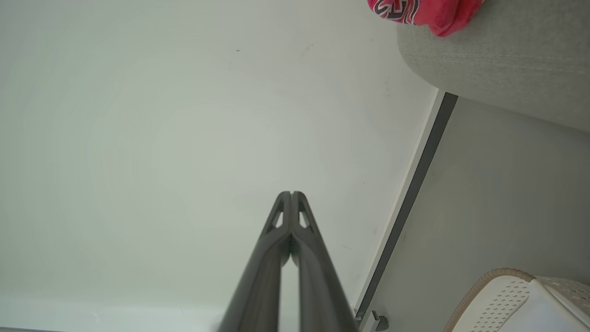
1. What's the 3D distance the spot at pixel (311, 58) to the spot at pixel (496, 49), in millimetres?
434
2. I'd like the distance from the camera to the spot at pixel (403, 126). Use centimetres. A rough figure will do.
64
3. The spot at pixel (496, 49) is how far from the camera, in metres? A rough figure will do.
0.18
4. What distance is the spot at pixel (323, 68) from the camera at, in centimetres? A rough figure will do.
56
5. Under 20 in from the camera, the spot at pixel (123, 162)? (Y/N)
N
